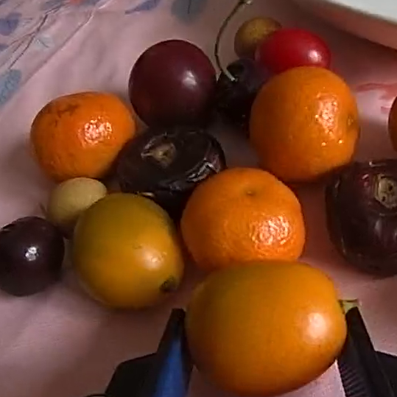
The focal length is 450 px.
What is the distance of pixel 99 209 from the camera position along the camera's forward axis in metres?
0.14

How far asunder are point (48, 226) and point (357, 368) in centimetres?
11.4

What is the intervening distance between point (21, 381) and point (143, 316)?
0.165 ft

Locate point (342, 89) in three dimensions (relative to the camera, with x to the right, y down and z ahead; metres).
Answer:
(0.048, -0.038, 0.147)

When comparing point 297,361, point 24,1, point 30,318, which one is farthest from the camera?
point 24,1

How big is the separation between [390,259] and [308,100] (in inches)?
2.25

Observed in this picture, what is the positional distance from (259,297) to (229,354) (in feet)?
0.05

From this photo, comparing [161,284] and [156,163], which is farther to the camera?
[156,163]

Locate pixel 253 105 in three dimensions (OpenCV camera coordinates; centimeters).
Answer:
(1.9, -3.3, 15.6)

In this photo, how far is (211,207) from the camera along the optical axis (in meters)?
0.13

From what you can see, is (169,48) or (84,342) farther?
(169,48)

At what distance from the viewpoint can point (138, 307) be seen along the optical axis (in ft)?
0.45

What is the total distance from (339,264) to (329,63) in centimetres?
9.1

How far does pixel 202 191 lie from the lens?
137 millimetres

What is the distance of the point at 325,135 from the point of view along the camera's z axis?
14.1 centimetres

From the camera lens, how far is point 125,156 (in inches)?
6.72

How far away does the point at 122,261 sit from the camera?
0.431 feet

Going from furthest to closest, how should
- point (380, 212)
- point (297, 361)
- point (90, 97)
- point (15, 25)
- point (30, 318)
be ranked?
point (15, 25) → point (90, 97) → point (30, 318) → point (380, 212) → point (297, 361)

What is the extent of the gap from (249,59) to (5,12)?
0.952 feet

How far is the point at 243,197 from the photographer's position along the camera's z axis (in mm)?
132

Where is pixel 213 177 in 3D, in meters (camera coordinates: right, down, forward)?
(0.005, -0.007, 0.140)

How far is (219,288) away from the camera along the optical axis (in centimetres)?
10.6

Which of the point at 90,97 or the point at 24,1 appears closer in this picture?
the point at 90,97
